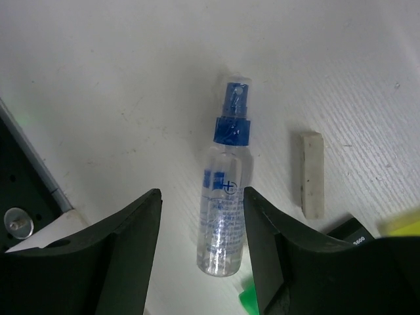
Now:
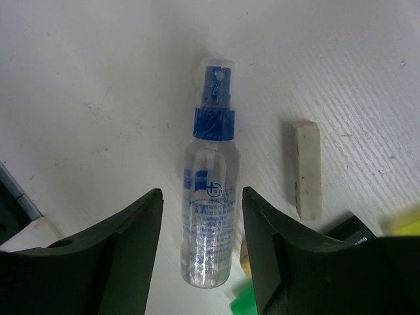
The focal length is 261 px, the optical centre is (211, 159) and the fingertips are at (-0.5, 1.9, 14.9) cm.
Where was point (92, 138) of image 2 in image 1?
[122, 141]
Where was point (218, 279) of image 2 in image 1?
[229, 270]
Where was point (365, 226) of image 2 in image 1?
[363, 227]
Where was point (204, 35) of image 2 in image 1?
[226, 56]
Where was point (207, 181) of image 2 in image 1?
[224, 180]
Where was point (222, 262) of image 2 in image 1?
[235, 253]
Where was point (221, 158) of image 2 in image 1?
[237, 161]
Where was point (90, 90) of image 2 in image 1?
[124, 99]
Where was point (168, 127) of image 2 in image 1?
[191, 133]
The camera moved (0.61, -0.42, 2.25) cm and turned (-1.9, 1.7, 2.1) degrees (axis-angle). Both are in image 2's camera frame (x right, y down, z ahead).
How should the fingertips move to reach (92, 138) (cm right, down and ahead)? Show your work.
Same point in image 1: (122, 141)
Lens distortion: small, but there's too little parallax to triangulate reliably
Depth ~ 17.4 cm
Right of the camera = (x - centre x) * depth / focal length = (92 - 211) * 17.4 / 261 = -7.9 cm
Down from the camera = (y - centre y) * depth / focal length = (138 - 159) * 17.4 / 261 = -1.4 cm
Offset = (right, down, depth) - fingertips = (-7.9, -1.4, 17.4) - (-0.5, 1.9, 14.9) = (-7.4, -3.3, 2.5) cm
Between the fingers? no
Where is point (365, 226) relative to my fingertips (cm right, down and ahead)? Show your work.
Same point in image 1: (363, 227)
Lens distortion: small
Corrected for the turn = (363, 227) rotated by (1.9, -1.7, -2.1) degrees = (354, 211)
Parallax in y = 211 - 226 = -15 px
Pixels from centre = 211 - 159 = 52 px
Depth = (focal length * move down - pixels from centre * move ahead) / parallax = (261 * (-0.42) - 52 * 2.25) / (-15) = (-109.62 - 117) / (-15) = -226.62 / (-15) = 15.1 cm
Right of the camera = (x - centre x) * depth / focal length = (365 - 211) * 15.1 / 261 = 8.9 cm
Down from the camera = (y - centre y) * depth / focal length = (226 - 159) * 15.1 / 261 = 3.9 cm
Offset = (right, down, depth) - fingertips = (8.9, 3.9, 15.1) - (-0.5, 1.9, 14.9) = (9.4, 2.0, 0.2) cm
Between the fingers? no
